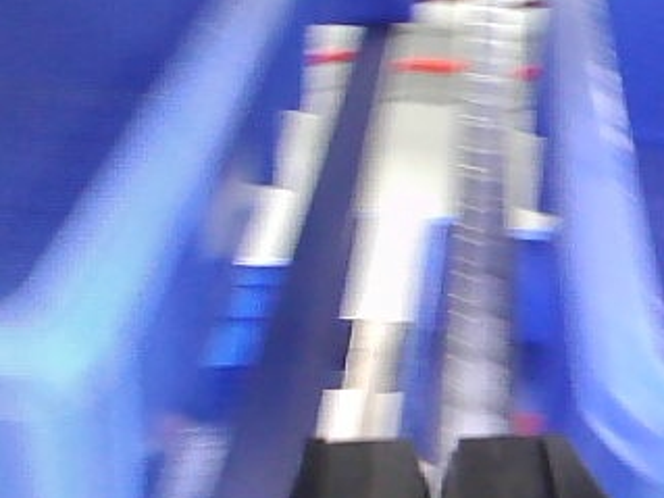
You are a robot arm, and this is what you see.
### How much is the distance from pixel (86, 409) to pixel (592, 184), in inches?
6.4 inches

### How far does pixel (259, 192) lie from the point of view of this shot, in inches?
20.7 inches

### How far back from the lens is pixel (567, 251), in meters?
0.297 meters

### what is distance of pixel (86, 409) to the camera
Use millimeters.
277 millimeters

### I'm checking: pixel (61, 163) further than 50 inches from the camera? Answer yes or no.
no

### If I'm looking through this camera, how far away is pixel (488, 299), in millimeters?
540 millimeters

